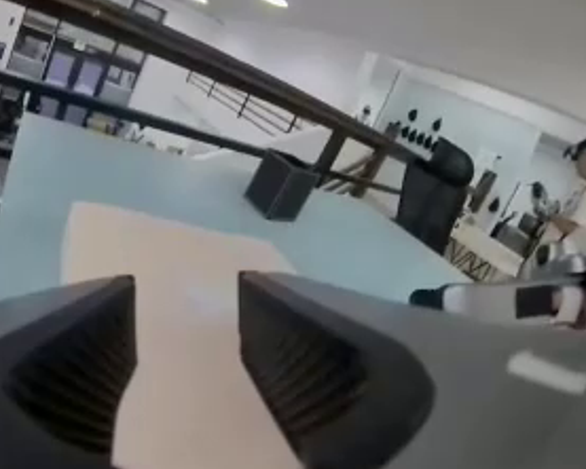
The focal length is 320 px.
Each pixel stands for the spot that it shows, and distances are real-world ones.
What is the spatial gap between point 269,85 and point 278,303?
2.774 ft

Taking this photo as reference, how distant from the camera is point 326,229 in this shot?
0.777 m

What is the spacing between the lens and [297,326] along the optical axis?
10.1 cm

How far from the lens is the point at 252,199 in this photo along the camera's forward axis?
0.646 meters

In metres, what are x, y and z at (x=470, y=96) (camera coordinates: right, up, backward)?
(3.050, 2.022, -4.925)

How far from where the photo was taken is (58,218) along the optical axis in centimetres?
29.1

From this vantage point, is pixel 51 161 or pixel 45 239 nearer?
pixel 45 239

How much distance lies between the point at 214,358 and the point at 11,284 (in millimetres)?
169

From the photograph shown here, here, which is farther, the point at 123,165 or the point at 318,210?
the point at 318,210

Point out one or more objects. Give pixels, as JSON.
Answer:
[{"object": "folder", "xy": [189, 432]}]

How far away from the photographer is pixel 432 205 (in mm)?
1591

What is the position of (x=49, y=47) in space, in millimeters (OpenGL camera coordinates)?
(-4897, 3612, -4413)

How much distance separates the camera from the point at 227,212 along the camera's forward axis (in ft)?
1.841

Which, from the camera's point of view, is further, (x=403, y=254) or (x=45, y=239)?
(x=403, y=254)

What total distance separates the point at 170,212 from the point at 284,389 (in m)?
0.392

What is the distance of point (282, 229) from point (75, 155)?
0.399 metres

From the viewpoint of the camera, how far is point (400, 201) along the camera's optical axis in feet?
4.914

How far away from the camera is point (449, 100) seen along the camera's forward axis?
204.44 inches
